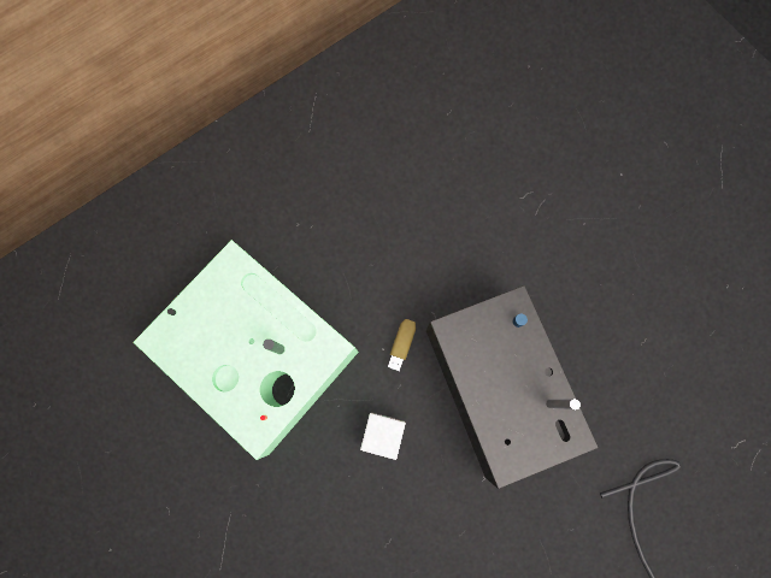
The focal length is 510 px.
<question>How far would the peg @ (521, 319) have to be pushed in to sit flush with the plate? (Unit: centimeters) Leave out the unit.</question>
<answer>1.2</answer>
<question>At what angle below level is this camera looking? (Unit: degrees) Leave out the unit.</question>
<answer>78</answer>
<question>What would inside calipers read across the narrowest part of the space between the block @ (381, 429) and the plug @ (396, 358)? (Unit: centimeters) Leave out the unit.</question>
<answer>4.5</answer>
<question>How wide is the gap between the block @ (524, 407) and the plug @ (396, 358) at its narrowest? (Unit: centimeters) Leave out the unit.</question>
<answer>1.0</answer>
